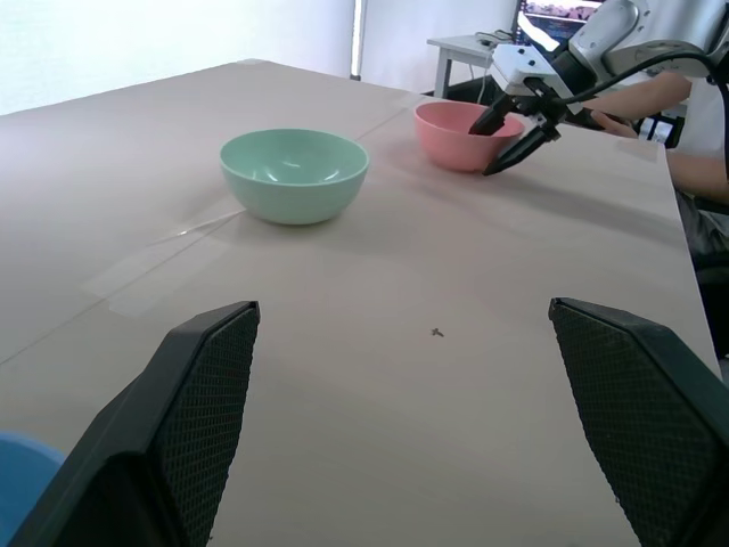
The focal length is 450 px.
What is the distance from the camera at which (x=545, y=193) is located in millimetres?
498

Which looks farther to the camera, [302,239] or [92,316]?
[302,239]

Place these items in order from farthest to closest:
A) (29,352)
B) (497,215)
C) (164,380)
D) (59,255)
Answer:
1. (497,215)
2. (59,255)
3. (29,352)
4. (164,380)

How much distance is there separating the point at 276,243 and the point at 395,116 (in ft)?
1.294

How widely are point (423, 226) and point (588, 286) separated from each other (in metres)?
0.149

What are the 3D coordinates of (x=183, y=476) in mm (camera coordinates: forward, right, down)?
(63, -26, 29)

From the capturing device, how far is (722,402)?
2.39 inches

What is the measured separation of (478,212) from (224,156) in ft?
0.817

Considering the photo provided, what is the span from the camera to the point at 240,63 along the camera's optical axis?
0.897 meters

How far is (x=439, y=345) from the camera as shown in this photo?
0.950ft

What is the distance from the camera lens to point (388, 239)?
1.290 feet

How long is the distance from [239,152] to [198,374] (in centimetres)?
41.1

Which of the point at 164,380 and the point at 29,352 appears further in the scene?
the point at 29,352

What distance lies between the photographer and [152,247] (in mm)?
362

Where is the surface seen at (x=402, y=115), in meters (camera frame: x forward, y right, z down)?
(0.694, 0.059, -0.248)

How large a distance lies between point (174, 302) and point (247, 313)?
0.793ft

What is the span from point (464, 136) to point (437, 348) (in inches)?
11.63

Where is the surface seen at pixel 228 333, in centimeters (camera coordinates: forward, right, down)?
(8.3, -2.5, 1.1)

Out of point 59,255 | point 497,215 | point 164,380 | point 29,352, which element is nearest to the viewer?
point 164,380

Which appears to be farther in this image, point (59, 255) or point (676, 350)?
point (59, 255)

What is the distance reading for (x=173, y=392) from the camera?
63mm

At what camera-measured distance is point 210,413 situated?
7.3 cm

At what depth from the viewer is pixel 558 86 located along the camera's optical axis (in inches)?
16.69
